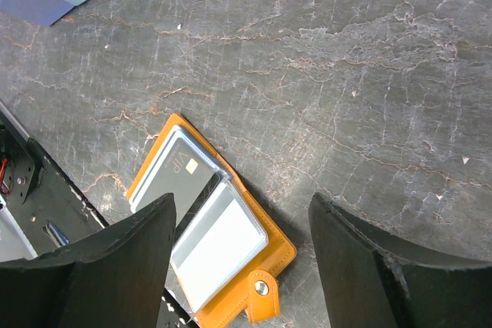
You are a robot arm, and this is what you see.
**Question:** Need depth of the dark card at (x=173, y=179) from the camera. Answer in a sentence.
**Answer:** The camera is 249 millimeters from the dark card at (x=173, y=179).

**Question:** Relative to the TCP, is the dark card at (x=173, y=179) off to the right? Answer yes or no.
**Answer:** no

